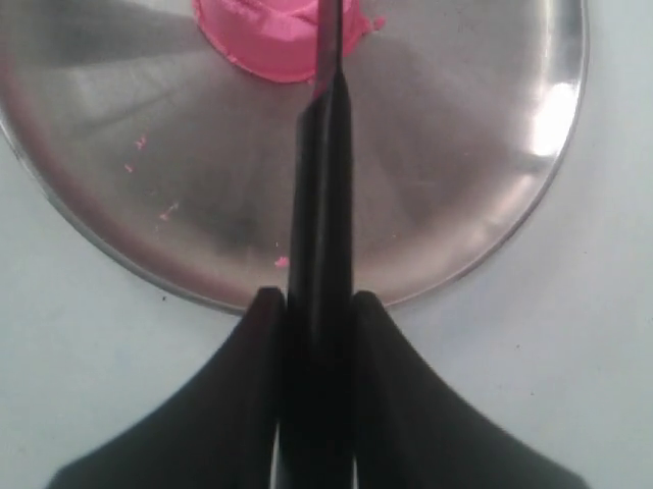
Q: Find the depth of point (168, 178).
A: I'd say 21.1 cm.
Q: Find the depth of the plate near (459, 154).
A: I'd say 23.9 cm.
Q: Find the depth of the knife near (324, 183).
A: I'd say 12.0 cm.
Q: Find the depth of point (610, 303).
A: I'd say 24.9 cm.
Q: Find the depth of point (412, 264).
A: I'd say 22.4 cm.
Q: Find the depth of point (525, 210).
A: I'd say 23.7 cm.
